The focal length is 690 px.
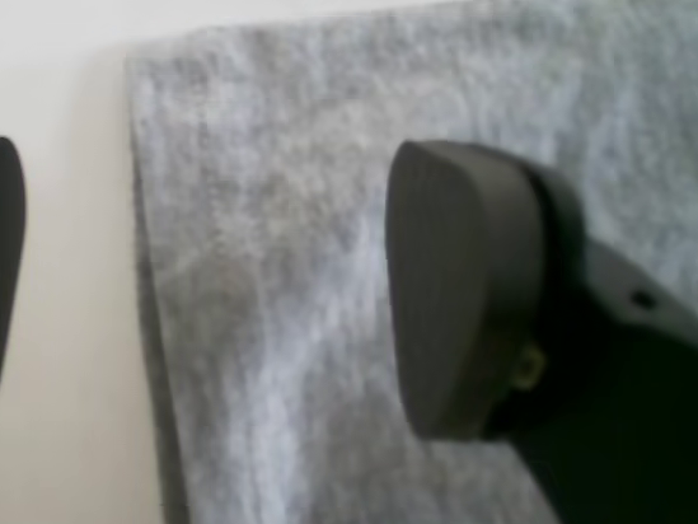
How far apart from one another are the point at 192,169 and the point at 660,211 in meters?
0.098

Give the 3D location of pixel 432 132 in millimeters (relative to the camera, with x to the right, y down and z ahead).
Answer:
(17, -28, 152)

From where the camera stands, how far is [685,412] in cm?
7.1

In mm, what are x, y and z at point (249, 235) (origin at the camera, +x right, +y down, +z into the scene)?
(-22, -6, 148)

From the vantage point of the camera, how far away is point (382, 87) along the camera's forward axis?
15.1 cm

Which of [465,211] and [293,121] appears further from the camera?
[293,121]

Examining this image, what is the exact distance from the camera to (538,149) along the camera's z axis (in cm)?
15.5

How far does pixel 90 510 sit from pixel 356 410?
0.064 metres

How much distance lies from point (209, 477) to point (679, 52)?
0.436 feet

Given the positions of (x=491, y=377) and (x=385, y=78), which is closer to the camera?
(x=491, y=377)

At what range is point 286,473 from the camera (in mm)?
147

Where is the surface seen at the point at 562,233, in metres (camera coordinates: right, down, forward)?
(0.022, -0.003, 0.078)

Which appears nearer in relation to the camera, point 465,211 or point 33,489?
point 465,211

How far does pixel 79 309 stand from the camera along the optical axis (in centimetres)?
14.6

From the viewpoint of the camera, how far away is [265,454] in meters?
0.145

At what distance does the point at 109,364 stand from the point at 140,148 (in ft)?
0.159

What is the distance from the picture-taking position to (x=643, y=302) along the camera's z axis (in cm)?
8.1

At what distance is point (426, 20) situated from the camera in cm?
15.1

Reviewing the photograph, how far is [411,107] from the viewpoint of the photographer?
0.497ft

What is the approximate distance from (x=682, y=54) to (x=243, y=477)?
12.8 centimetres

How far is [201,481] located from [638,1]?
0.447ft
